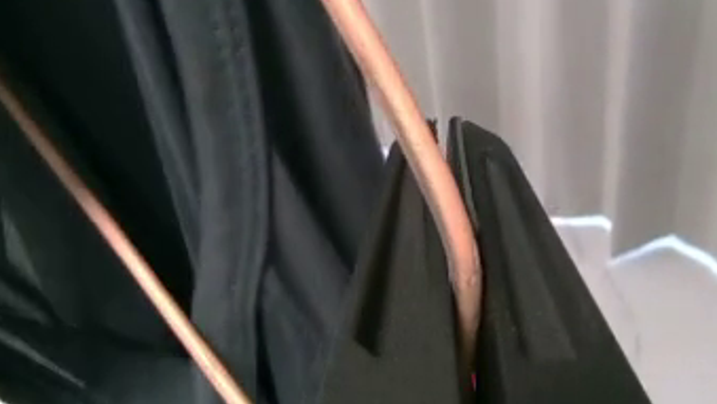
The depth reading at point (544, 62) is 131 centimetres.
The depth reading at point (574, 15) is 120 centimetres.
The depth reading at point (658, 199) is 137 centimetres.
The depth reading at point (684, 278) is 139 centimetres.
